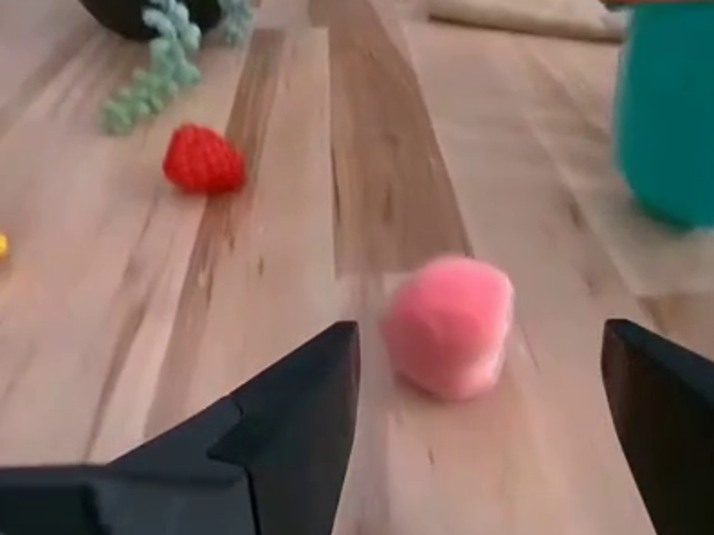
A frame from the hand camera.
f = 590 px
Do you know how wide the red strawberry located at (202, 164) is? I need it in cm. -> 2.6
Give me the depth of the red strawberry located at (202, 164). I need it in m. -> 0.199
